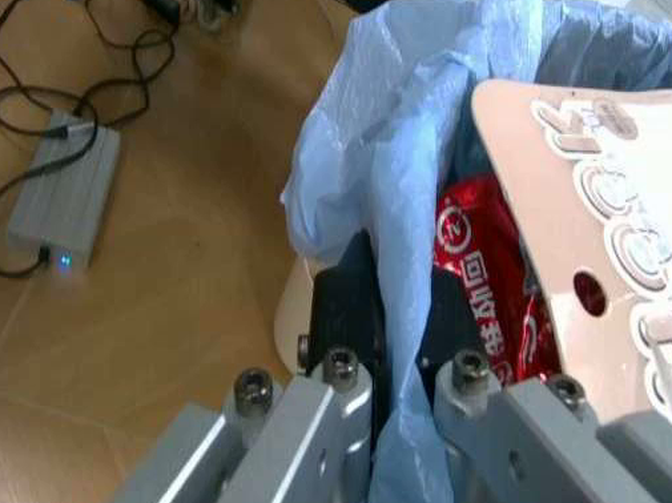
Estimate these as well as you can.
[request] How far is the surface at (196, 33) to the surface at (91, 4)? I need it in feet. Answer in a sentence.
[reply] The segment joining the surface at (196, 33) and the surface at (91, 4) has a length of 0.9 ft.
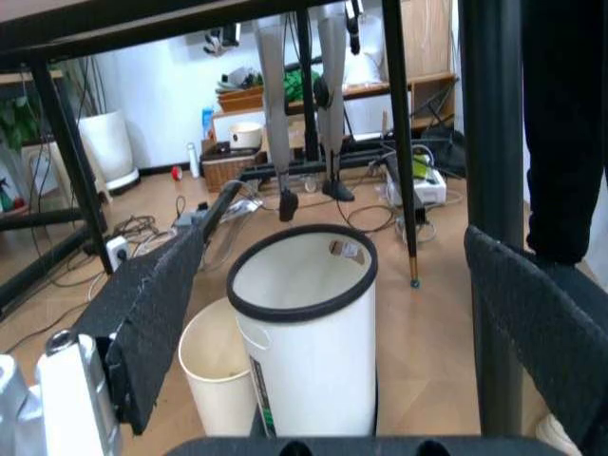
[request] How far is the surface at (353, 192) to the surface at (245, 109)? I need it in feet. Answer in a sentence.
[reply] The segment joining the surface at (353, 192) and the surface at (245, 109) has a length of 3.3 ft.
